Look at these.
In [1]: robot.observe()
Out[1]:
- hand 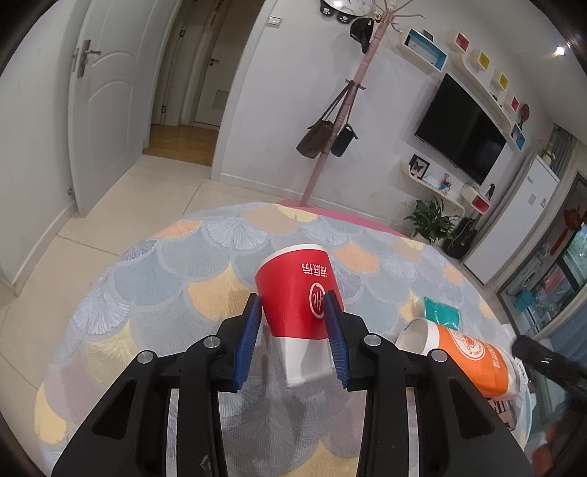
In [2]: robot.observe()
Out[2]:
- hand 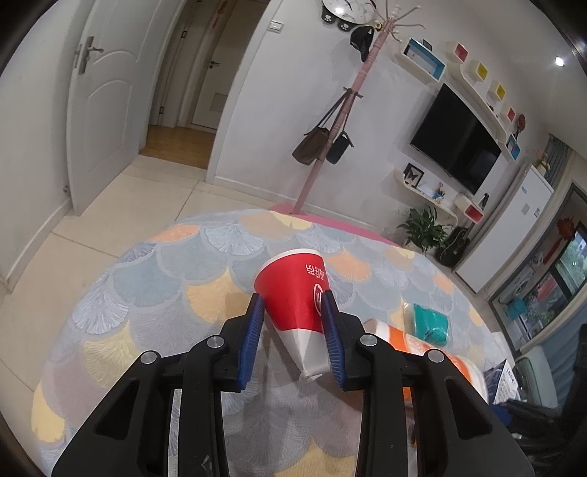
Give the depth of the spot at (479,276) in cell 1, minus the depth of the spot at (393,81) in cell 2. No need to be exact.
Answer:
88cm
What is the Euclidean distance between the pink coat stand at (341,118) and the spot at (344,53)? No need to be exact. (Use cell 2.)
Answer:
53cm
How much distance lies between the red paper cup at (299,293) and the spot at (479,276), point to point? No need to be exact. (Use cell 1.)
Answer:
308cm
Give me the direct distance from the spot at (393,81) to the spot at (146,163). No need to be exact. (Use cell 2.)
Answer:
209cm
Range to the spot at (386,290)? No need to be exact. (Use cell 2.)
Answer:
25cm
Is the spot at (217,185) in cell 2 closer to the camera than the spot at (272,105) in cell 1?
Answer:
nope
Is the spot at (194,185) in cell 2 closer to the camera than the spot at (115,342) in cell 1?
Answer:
nope
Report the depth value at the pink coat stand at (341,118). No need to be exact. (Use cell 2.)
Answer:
119cm
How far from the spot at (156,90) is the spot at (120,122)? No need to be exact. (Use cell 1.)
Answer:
148cm
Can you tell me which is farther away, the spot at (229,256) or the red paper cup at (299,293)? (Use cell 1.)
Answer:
the spot at (229,256)
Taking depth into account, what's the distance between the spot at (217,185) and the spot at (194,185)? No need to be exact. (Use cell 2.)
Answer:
19cm
